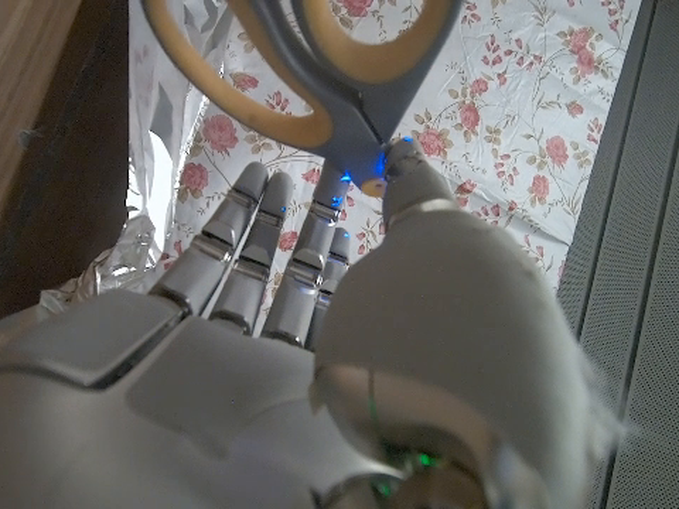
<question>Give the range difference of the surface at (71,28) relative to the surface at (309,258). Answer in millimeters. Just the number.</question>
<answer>100</answer>
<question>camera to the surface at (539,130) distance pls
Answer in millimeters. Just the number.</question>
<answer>762</answer>
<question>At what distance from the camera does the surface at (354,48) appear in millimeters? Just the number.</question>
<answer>90</answer>
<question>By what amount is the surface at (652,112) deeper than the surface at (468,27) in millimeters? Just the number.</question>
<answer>747</answer>
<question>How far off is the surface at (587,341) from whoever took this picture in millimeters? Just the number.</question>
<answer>1384</answer>
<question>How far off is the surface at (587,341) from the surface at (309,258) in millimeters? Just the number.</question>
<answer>1645</answer>
